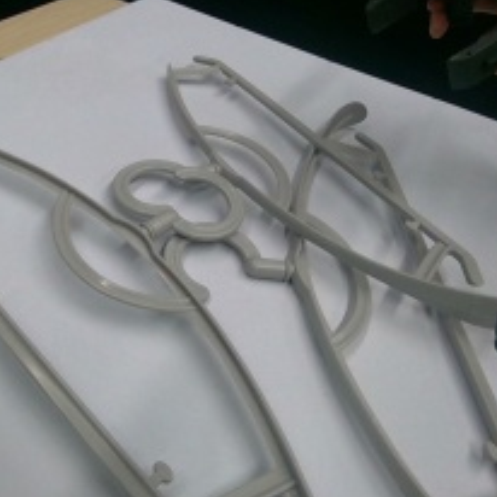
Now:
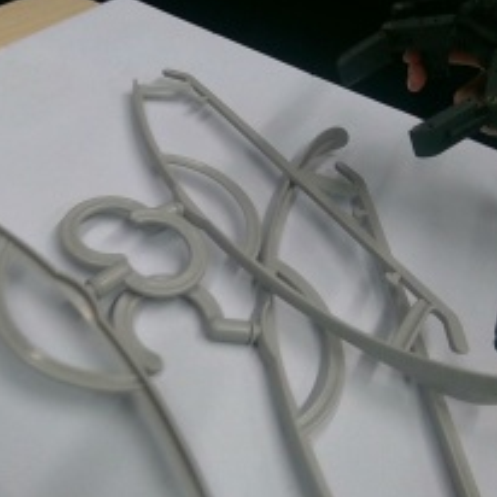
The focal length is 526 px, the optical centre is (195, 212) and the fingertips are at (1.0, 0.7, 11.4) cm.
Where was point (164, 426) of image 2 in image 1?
[217, 339]
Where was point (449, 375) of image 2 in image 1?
[466, 300]
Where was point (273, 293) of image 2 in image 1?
[304, 237]
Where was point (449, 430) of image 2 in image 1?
[468, 352]
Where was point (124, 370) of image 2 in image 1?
[179, 295]
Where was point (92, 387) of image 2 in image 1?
[154, 307]
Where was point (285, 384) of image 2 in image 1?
[319, 311]
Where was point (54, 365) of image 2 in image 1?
[120, 291]
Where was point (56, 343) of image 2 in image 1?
[120, 275]
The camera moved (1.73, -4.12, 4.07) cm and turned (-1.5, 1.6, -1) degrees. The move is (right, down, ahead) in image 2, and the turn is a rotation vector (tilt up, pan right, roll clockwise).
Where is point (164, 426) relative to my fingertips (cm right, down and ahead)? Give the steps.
Same point in image 1: (217, 339)
Lens distortion: small
With the camera's turn undone = (217, 339) rotated by (1.5, -1.6, 1) degrees = (200, 325)
Parallax in y = 325 - 426 = -101 px
Pixels from centre = 325 - 212 = 113 px
Depth = (focal length · move down - pixels from centre · move ahead) / parallax = (526 · (-4.12) - 113 · 4.07) / (-101) = (-2167.12 - 459.91) / (-101) = -2627.03 / (-101) = 26.0 cm
Right of the camera = (x - centre x) · depth / focal length = (164 - 195) · 26.0 / 526 = -1.5 cm
Down from the camera = (y - centre y) · depth / focal length = (426 - 212) · 26.0 / 526 = 10.6 cm
From the fingertips = (right, down, depth) - fingertips = (-1.5, 10.6, 26.0) - (1.0, 0.7, 11.4) = (-2.5, 9.9, 14.6) cm
Between the fingers? no
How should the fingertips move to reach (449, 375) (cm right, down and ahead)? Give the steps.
Same point in image 1: (466, 300)
Lens distortion: small
With the camera's turn undone = (466, 300) rotated by (1.5, -1.6, 1) degrees = (445, 289)
Parallax in y = 289 - 375 = -86 px
Pixels from centre = 289 - 212 = 77 px
Depth = (focal length · move down - pixels from centre · move ahead) / parallax = (526 · (-4.12) - 77 · 4.07) / (-86) = (-2167.12 - 313.39) / (-86) = -2480.51 / (-86) = 28.8 cm
Right of the camera = (x - centre x) · depth / focal length = (449 - 195) · 28.8 / 526 = 13.9 cm
Down from the camera = (y - centre y) · depth / focal length = (375 - 212) · 28.8 / 526 = 8.9 cm
From the fingertips = (right, down, depth) - fingertips = (13.9, 8.9, 28.8) - (1.0, 0.7, 11.4) = (12.9, 8.2, 17.4) cm
Between the fingers? no
